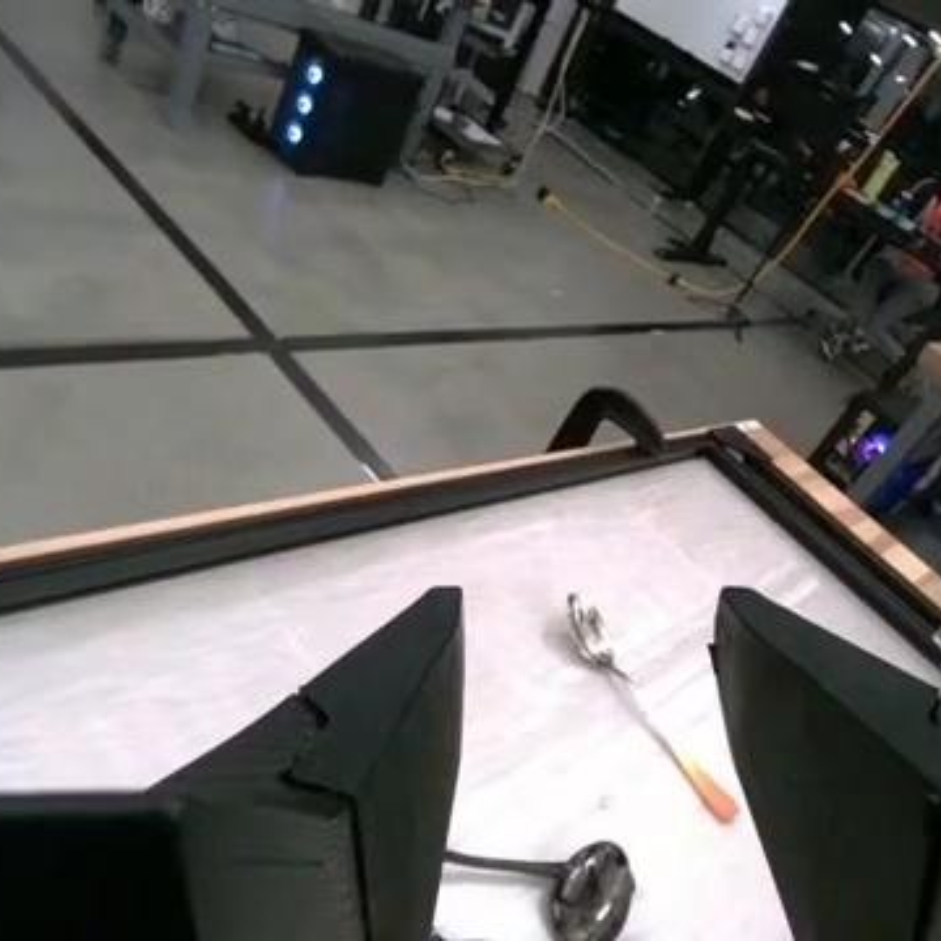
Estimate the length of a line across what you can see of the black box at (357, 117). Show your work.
Physical span ≈ 50.8 cm
Opposite edges: (284, 94), (406, 133)
Apparent span = sqrt((406 - 284)^2 + (133 - 94)^2) = 128 px
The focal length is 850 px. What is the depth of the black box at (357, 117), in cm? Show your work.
Depth = focal length * physical span / apparent span = 850 * 50.8 / 128 = 337.3 cm
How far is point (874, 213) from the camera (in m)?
3.832
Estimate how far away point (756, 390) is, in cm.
374.8
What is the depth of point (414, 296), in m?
2.977
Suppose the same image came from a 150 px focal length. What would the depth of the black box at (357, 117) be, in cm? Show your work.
Depth = focal length * physical span / apparent span = 150 * 50.8 / 128 = 59.5 cm
